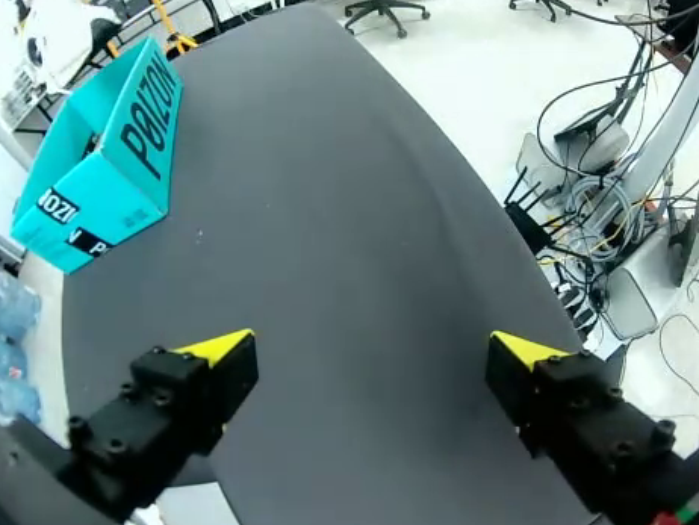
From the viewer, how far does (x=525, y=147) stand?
2.995 feet

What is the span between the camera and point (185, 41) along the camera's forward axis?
1767mm

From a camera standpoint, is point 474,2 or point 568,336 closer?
point 568,336

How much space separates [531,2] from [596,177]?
8.431 feet

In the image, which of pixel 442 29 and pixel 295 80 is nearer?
pixel 295 80

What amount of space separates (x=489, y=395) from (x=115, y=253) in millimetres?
545

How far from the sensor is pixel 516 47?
5.108 feet

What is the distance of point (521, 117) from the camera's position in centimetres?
131.1

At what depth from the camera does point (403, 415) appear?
270mm

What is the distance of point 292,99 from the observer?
473 millimetres

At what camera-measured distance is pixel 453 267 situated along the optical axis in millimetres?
316

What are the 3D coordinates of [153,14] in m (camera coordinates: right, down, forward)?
(-1.938, -2.249, 1.889)

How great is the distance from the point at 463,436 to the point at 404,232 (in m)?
0.221

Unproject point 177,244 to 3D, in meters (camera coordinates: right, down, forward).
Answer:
(-0.237, -0.019, 0.395)

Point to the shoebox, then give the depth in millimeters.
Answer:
(105, 165), 296 millimeters

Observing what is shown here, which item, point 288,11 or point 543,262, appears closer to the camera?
point 288,11

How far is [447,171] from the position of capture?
36.2 centimetres

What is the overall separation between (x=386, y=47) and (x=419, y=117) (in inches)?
69.82
